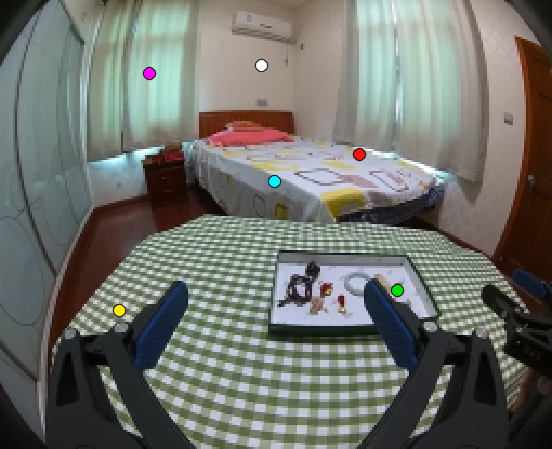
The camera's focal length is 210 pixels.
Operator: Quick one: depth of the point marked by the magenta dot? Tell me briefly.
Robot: About 156.1 cm.
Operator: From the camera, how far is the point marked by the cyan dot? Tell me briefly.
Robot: About 92.9 cm from the camera.
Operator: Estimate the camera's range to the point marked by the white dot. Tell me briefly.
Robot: The camera is 231.5 cm from the point marked by the white dot.
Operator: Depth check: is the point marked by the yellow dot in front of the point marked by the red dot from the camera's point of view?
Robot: yes
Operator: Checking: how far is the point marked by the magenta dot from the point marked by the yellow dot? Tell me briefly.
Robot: Just about 241.9 cm.
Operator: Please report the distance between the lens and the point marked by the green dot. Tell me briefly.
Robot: About 40.5 cm.
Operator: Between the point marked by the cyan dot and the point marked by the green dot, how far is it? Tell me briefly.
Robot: Around 68.2 cm, point to point.
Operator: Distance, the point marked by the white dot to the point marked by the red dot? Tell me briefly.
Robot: 189.4 cm or so.
